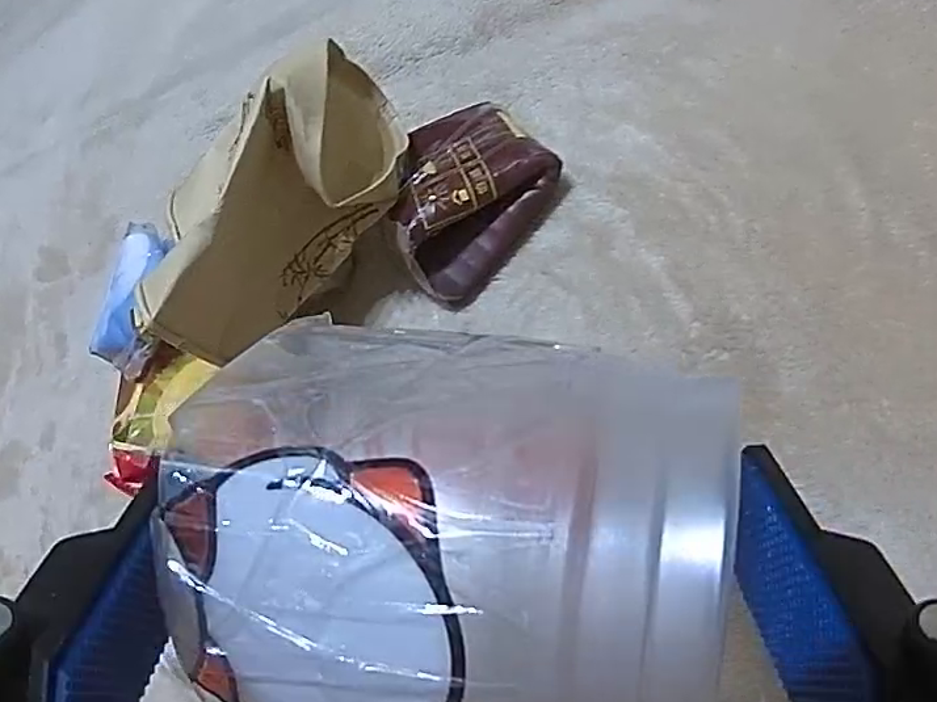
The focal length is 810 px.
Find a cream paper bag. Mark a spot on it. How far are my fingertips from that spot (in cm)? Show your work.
Where the fingertips would meet: pixel (466, 480), depth ≈ 12.9 cm
Cream paper bag: pixel (269, 213), depth ≈ 21.3 cm
Forward = object depth - fingertip depth = 21.3 - 12.9 = 8.4 cm
Right of the fingertips ≈ -5.2 cm
Down from the fingertips ≈ -4.9 cm
Straight-line distance = √(forward² + right² + down²) = √(8.4² + (-5.2)² + (-4.9)²) = 11.0 cm
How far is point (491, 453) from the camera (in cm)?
9.2
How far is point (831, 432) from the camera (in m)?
0.18
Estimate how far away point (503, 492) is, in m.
0.09
